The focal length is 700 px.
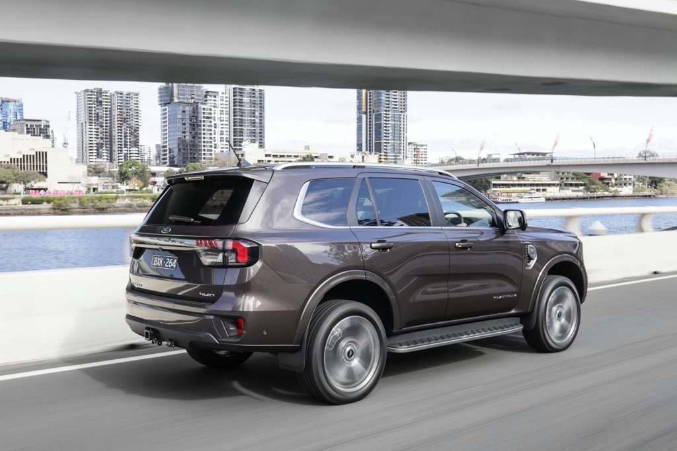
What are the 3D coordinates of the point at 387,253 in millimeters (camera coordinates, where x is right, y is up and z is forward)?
(370, -209, 5293)

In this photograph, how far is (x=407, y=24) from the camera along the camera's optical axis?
45.3 ft

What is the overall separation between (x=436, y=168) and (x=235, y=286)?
101 inches

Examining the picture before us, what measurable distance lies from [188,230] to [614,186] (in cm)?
6199

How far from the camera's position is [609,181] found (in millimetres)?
63188

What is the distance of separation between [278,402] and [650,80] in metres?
16.5

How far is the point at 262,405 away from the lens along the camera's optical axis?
4996mm

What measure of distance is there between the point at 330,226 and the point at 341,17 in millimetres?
8962

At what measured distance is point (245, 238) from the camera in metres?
4.62

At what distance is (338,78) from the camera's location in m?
14.6

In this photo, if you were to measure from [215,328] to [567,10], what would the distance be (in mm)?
12877

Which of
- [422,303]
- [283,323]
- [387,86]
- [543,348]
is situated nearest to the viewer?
[283,323]

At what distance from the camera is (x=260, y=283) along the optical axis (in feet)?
15.0

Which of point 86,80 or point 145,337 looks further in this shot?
point 86,80

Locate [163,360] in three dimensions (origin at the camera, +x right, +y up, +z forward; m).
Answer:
(-1.58, -1.22, 6.35)

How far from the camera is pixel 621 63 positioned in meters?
17.2

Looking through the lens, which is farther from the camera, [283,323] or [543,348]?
[543,348]

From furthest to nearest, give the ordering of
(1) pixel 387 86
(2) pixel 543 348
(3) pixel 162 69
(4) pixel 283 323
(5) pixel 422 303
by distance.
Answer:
(1) pixel 387 86, (3) pixel 162 69, (2) pixel 543 348, (5) pixel 422 303, (4) pixel 283 323

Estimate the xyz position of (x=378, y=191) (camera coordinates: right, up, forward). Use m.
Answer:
(0.32, 0.27, 5.55)

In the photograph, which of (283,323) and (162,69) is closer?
(283,323)

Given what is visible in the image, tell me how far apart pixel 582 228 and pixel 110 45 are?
8648 mm

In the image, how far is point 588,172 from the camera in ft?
190

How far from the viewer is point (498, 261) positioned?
20.2ft
